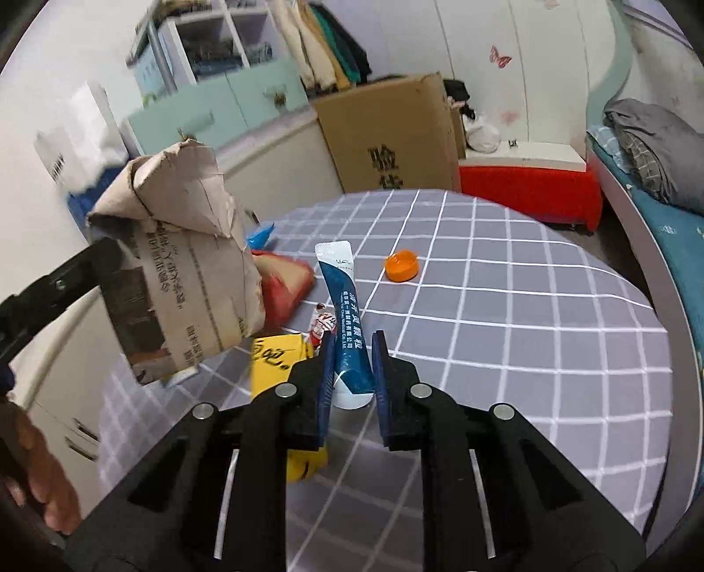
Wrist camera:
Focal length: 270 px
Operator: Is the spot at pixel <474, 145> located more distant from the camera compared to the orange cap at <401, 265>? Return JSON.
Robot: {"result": true}
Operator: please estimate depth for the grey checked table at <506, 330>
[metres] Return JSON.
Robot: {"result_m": 0.165}
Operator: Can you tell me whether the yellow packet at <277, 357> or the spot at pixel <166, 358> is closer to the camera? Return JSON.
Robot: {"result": "spot at pixel <166, 358>"}
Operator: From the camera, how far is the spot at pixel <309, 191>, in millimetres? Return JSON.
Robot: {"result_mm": 973}
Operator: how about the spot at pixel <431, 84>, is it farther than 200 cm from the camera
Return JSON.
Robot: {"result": false}
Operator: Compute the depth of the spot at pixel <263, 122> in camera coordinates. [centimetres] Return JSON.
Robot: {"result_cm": 83.7}
